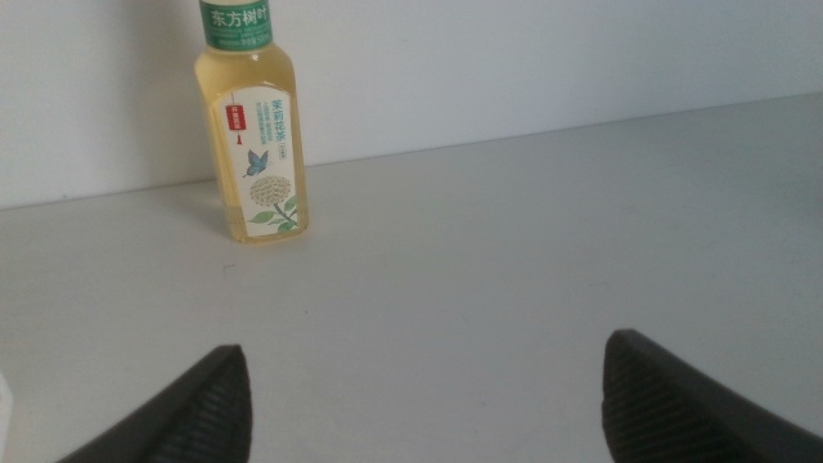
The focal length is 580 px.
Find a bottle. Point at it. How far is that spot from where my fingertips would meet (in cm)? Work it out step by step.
Where the fingertips would meet: at (430, 383), depth ≈ 11.9 cm
Bottle: at (251, 129), depth ≈ 38.6 cm
Forward = object depth - fingertip depth = 38.6 - 11.9 = 26.7 cm
Right of the fingertips ≈ -11.0 cm
Down from the fingertips ≈ -9.9 cm
Straight-line distance = sqrt(forward^2 + right^2 + down^2) = sqrt(26.7^2 + (-11.0)^2 + (-9.9)^2) = 30.5 cm
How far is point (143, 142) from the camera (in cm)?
47.5
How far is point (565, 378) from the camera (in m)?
0.37
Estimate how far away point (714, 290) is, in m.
0.44
